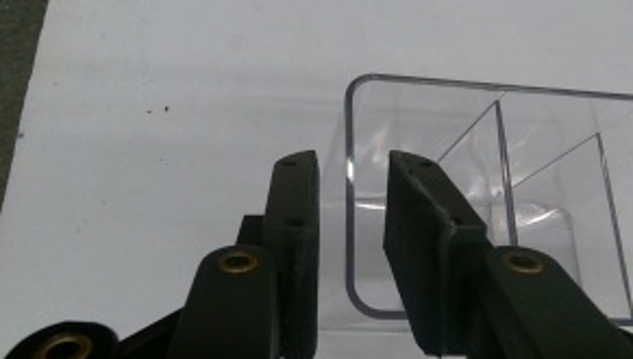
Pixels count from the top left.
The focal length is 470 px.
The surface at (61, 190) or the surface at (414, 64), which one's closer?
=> Of the surface at (414, 64) and the surface at (61, 190), the one in front from the camera's view is the surface at (61, 190).
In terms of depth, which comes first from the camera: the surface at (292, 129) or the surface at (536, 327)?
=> Between the surface at (292, 129) and the surface at (536, 327), the one that comes first in depth is the surface at (536, 327).
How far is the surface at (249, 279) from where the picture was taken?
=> Seen from the camera, the surface at (249, 279) lies at a depth of 70 mm.
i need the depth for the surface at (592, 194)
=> The camera is separated from the surface at (592, 194) by 230 mm.
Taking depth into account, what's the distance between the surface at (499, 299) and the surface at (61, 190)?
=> In the real scene, the surface at (499, 299) and the surface at (61, 190) are separated by 197 mm, point to point.
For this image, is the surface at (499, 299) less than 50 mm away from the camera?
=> no
